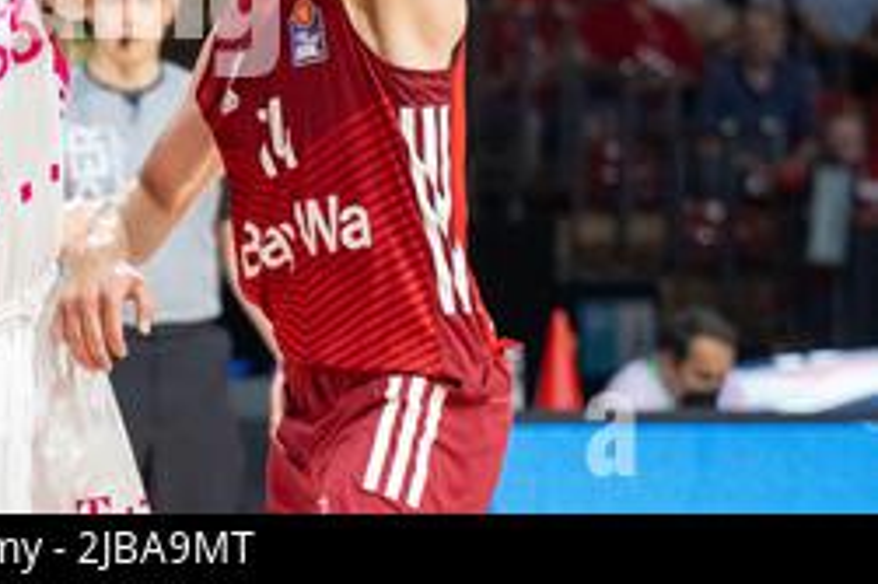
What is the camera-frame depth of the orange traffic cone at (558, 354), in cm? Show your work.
Edges: (561, 307), (561, 414)
True span across the line of sight ≈ 31.9 cm
Span in the image = 414 - 307 = 107 px
Focal length ≈ 3950 px
Distance from the camera = focal length × true span / span in the image = 3950 × 31.9 / 107 = 1177.6 cm
